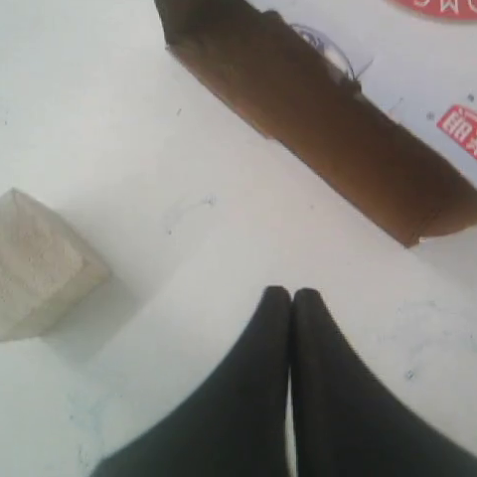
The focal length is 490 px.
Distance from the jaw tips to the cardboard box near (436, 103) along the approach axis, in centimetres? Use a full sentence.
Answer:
The approach depth from the fingertips to the cardboard box near (436, 103) is about 13 centimetres.
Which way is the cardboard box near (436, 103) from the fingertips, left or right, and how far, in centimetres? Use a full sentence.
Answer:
The sideways correction needed to align the end effector with the cardboard box near (436, 103) is 7 centimetres to the right.
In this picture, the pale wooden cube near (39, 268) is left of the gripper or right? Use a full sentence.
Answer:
Relative to the end effector, the pale wooden cube near (39, 268) falls on the left.
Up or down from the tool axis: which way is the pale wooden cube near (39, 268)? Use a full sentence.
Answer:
For pointing at the pale wooden cube near (39, 268), the required vertical shift in the gripper frame is down.
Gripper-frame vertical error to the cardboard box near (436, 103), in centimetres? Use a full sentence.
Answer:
The gripper's vertical error to the cardboard box near (436, 103), expressed in its own frame, is 4 centimetres up.
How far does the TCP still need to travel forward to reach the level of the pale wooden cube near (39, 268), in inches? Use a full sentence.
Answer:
The forward offset of the pale wooden cube near (39, 268) from the gripper's fingertips along the tool axis is 5 inches.
